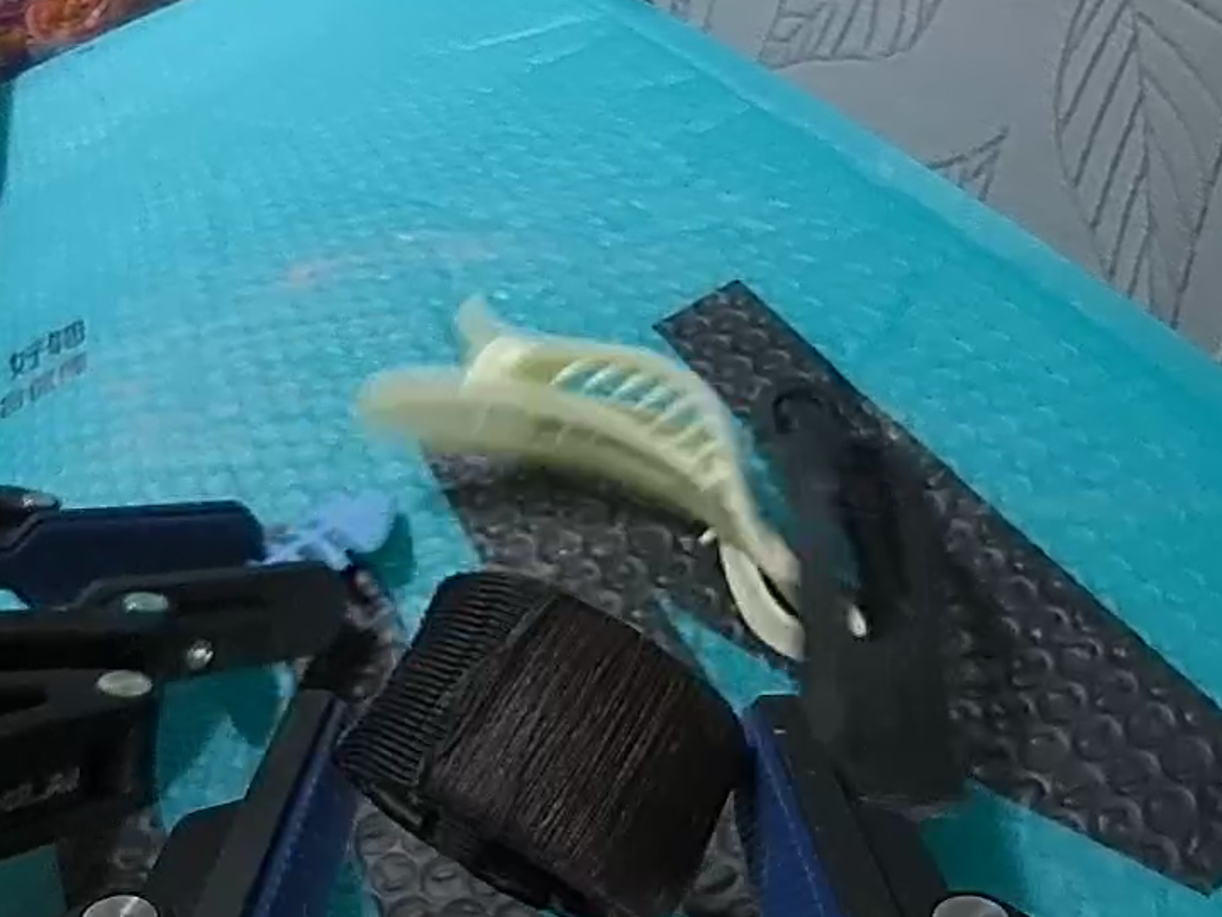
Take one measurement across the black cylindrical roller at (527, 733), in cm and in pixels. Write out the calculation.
True size: about 3.7 cm
Edge pixels: (402, 652), (704, 848)
Size in the image = sqrt((704 - 402)^2 + (848 - 652)^2) = 360 px
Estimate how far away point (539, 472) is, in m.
0.217
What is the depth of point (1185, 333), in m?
0.298
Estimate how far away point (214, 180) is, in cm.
35.1
